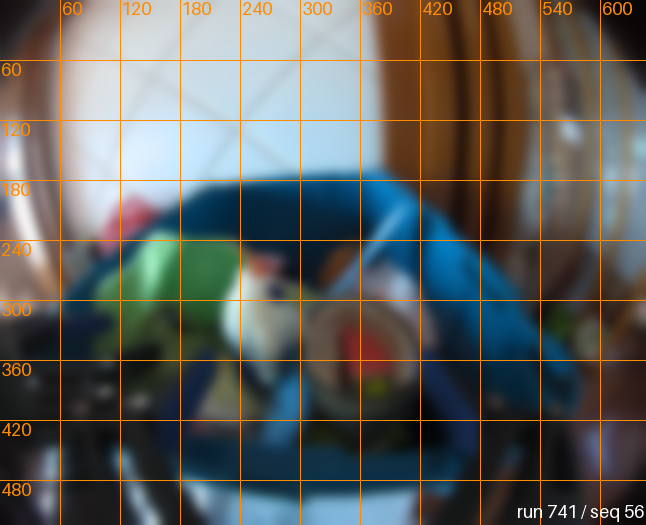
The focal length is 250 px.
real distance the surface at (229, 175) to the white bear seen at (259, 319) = 75.5 cm
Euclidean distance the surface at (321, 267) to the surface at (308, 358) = 50.0 cm
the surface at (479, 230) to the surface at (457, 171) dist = 21.8 cm
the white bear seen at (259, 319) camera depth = 12.9 cm
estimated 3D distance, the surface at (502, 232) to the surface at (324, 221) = 64.3 cm
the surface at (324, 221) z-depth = 59.3 cm
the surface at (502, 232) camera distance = 69.1 cm
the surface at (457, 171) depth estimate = 61.2 cm
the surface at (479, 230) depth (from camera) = 69.2 cm
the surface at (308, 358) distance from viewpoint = 15.4 cm
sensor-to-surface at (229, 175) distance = 74.1 cm
